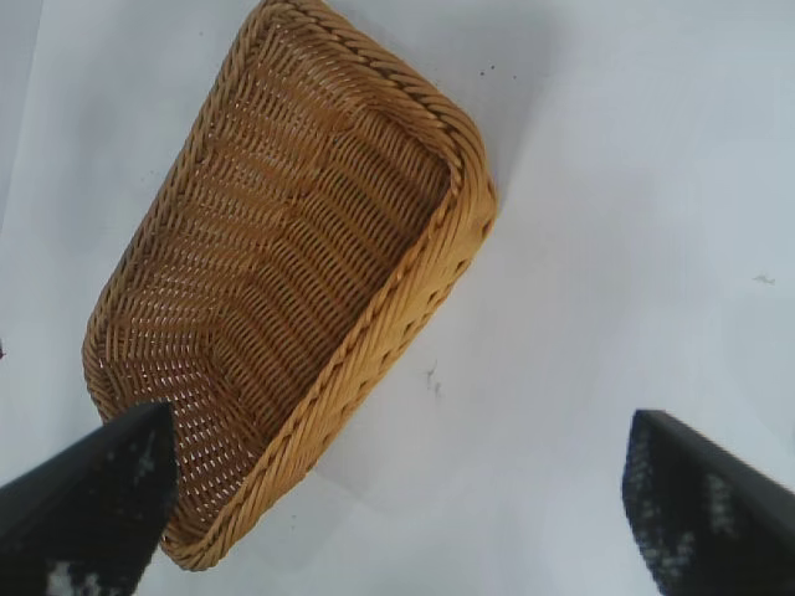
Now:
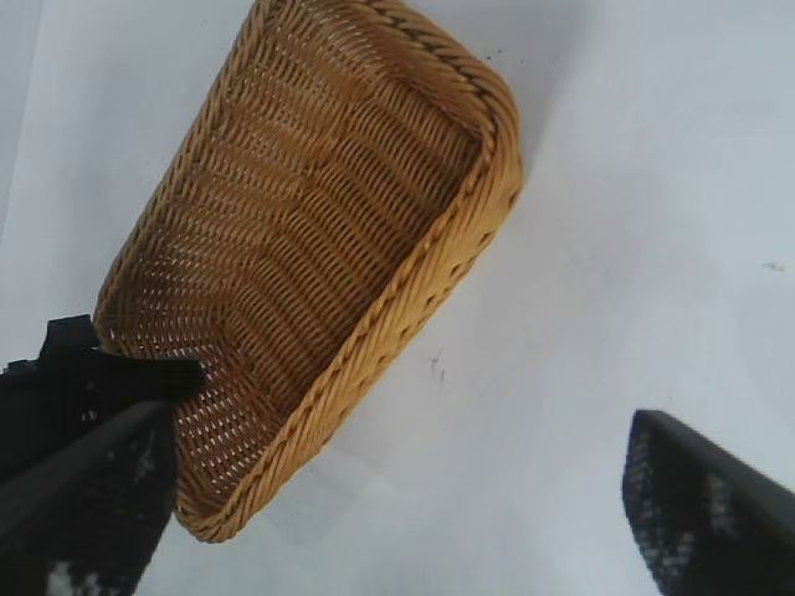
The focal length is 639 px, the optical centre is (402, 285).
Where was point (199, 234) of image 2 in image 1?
[185, 263]
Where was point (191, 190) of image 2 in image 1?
[177, 222]
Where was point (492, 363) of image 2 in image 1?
[472, 386]
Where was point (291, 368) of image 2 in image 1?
[276, 395]
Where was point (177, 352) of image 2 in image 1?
[164, 380]
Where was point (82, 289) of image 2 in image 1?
[70, 319]
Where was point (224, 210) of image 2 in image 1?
[209, 240]
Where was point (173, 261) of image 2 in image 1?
[160, 290]
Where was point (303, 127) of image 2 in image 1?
[286, 158]
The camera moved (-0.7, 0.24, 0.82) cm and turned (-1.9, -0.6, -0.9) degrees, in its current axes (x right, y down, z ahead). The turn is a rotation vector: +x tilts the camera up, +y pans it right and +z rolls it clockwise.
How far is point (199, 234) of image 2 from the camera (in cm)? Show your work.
Same point in image 1: (185, 263)
Lens distortion: small
With the camera's turn undone = (185, 263) rotated by (1.9, 0.6, 0.9) degrees = (193, 239)
Parallax in x = 193 - 199 = -6 px, too small to triangulate
Estimated depth ~ 39.3 cm
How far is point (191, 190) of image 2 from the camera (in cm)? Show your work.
Same point in image 1: (177, 222)
Lens distortion: small
With the camera's turn undone = (177, 222) rotated by (1.9, 0.6, 0.9) degrees = (185, 197)
Parallax in y = 197 - 190 = 7 px, too small to triangulate
Estimated depth ~ 37.3 cm
